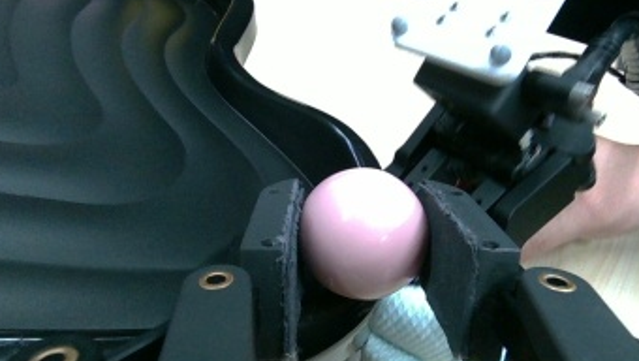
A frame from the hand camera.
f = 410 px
**Give me the range from the camera to the surface at x=478, y=104. [mm]**
139

**Which has the larger distance to the camera, the surface at x=344, y=12 or the surface at x=585, y=185?**
surface at x=344, y=12

**The surface at x=348, y=281 closer than the surface at x=585, y=183? True or false?**
True

**Estimate the true distance between the surface at x=346, y=17 and the surface at x=589, y=179. [mm]**
387

